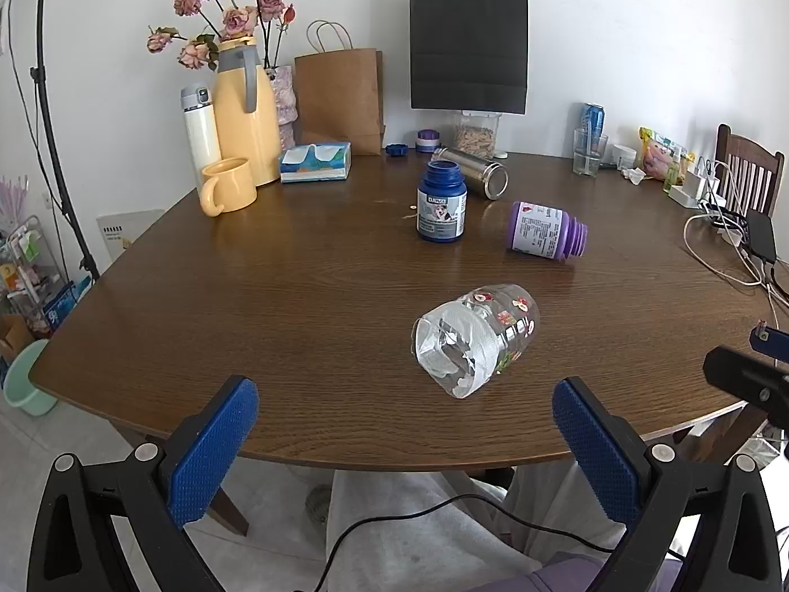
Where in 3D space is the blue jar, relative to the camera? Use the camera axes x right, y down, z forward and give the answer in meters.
0.047, -0.108, 0.415
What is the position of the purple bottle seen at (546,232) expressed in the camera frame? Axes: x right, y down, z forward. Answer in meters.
0.170, -0.053, 0.389
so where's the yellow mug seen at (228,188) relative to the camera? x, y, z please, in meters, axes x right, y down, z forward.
-0.295, -0.149, 0.524
